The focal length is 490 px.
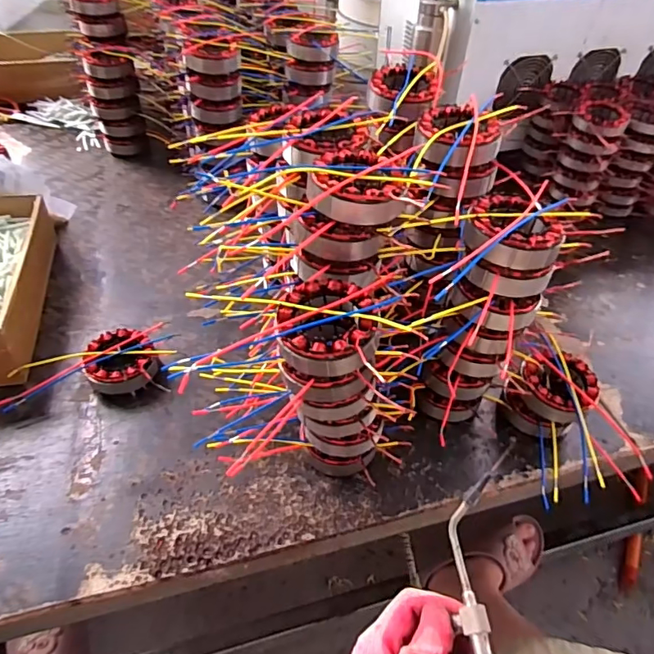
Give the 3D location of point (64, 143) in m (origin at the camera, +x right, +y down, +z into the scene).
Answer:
(-0.551, -0.384, 1.030)

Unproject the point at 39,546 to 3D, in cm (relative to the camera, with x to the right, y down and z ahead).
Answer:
(-27.9, 21.3, 47.8)

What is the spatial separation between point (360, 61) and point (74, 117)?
657mm

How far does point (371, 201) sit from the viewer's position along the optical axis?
1.338 ft

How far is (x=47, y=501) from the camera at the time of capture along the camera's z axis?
0.51 metres

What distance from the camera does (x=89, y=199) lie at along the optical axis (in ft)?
2.93

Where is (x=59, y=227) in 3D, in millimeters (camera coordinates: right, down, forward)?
(-452, -168, 829)

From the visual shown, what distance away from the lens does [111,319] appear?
697 millimetres

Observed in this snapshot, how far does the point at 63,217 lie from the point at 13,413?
0.40 meters

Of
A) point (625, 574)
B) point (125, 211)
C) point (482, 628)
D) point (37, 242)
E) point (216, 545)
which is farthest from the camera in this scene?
point (625, 574)

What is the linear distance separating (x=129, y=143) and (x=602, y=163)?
89.9 centimetres

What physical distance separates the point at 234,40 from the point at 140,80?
390 mm

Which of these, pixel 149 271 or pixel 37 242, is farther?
pixel 149 271

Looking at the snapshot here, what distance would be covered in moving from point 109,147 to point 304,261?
0.76m

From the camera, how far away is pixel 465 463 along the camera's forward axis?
22.69 inches

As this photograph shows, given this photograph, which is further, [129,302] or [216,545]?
[129,302]

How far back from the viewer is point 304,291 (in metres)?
0.43

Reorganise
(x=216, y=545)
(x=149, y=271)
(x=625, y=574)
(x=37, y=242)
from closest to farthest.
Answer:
(x=216, y=545) → (x=37, y=242) → (x=149, y=271) → (x=625, y=574)

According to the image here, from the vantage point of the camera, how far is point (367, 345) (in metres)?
0.40

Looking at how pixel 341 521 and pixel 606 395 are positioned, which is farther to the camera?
pixel 606 395

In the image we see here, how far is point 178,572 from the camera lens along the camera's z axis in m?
0.47

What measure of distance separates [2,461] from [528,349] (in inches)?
23.88

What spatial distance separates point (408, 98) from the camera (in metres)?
0.55
